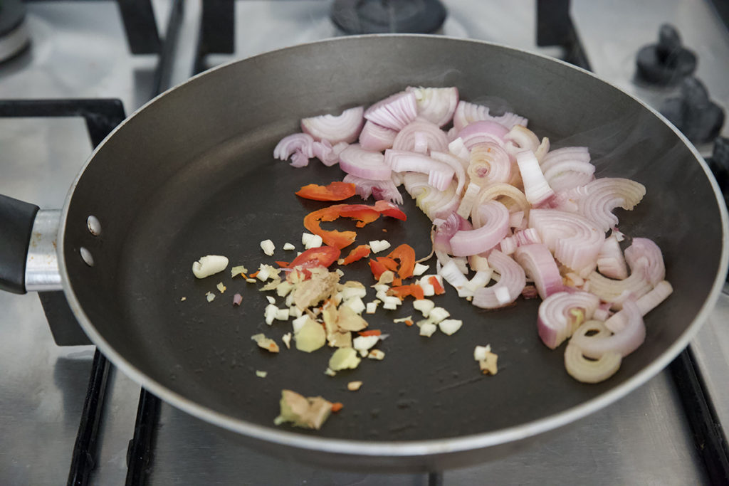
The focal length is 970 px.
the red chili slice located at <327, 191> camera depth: 17 in
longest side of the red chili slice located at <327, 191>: 1 in
